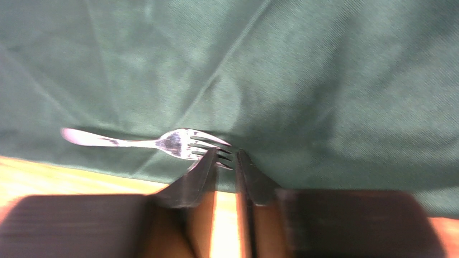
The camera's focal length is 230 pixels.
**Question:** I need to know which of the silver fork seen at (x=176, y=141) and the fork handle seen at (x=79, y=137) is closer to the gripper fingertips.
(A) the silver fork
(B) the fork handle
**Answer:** (A)

